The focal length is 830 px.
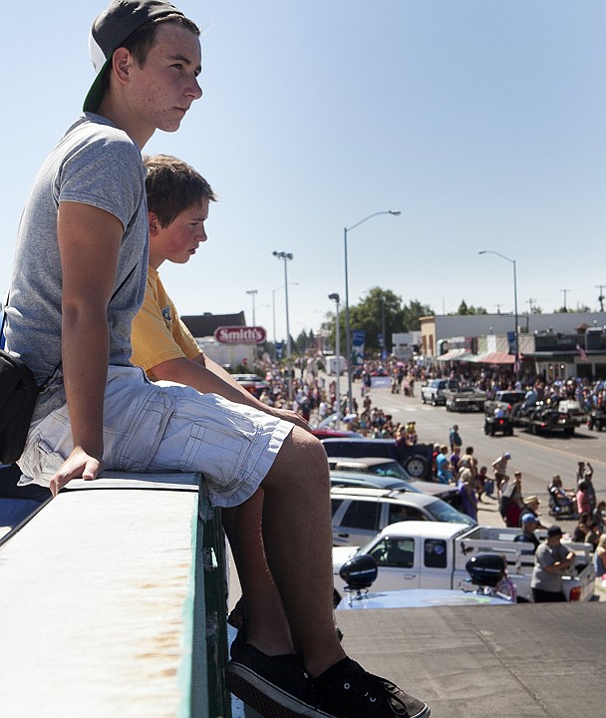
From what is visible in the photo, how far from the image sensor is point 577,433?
123 feet

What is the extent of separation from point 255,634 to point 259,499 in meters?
0.33

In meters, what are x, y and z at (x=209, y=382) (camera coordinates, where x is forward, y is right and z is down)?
(2.55, -0.29, 0.07)

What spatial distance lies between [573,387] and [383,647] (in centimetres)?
4582

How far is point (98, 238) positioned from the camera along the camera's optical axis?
6.21 feet

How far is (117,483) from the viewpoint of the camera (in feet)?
5.12

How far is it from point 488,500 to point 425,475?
7.05 ft

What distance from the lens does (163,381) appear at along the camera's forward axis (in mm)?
2283

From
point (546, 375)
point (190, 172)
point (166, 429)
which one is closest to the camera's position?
point (166, 429)

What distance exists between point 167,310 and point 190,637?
7.28ft

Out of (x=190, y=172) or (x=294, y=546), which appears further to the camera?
(x=190, y=172)

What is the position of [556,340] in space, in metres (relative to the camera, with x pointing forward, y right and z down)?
(56.81, 17.46, -1.27)

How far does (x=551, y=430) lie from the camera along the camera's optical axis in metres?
36.4

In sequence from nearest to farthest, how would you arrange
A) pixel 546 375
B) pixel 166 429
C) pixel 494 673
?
1. pixel 166 429
2. pixel 494 673
3. pixel 546 375

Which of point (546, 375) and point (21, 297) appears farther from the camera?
point (546, 375)

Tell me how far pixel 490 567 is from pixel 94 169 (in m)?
6.93

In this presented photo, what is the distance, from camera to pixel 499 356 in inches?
2525

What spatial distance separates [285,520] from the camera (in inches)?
73.3

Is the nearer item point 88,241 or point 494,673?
point 88,241

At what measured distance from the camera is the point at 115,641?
732 millimetres

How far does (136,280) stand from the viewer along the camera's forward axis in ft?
7.08

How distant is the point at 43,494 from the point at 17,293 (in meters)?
1.57

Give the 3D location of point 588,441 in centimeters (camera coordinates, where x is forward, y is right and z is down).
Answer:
(3450, 1194, 344)
